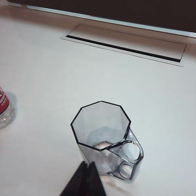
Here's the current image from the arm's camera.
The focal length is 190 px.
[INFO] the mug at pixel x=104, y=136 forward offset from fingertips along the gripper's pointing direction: 7.2 in
